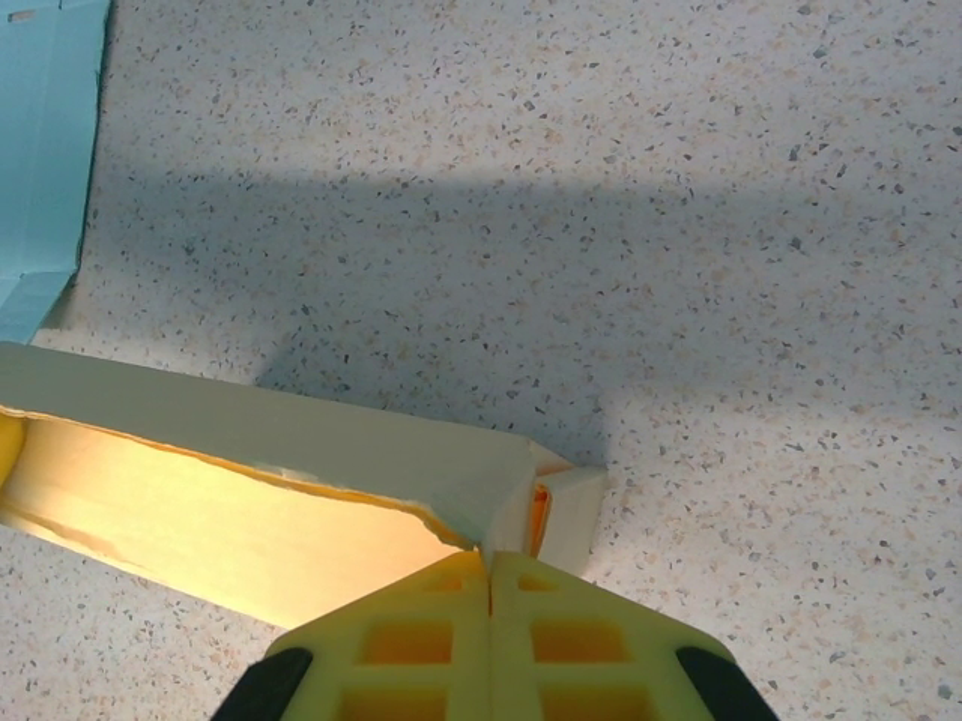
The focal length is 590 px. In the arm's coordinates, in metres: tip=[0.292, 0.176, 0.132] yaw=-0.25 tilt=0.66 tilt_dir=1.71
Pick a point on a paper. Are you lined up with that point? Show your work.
Paper: at (51, 41)
Going straight down, the gripper lands at: (581, 515)
Gap right in the image ≈ -0.276 m
Gap up in the image ≈ 0.239 m
Image right, in the arm's axes = (cos(yaw), sin(yaw)) = (cos(-0.25), sin(-0.25)) = (0.969, -0.247)
Image up, in the arm's axes = (-sin(yaw), cos(yaw)) = (0.247, 0.969)
Move = gap right · image right + gap up · image up = -0.276 · (0.969, -0.247) + 0.239 · (0.247, 0.969) = (-0.208, 0.300) m
New position = tip + move = (0.292, 0.176) + (-0.208, 0.300) = (0.084, 0.476) m
Length of the move = √((-0.208)² + 0.300²) = 0.365 m
Lined up (within 0.02 m)? 0.365 ≥ 0.02, so no
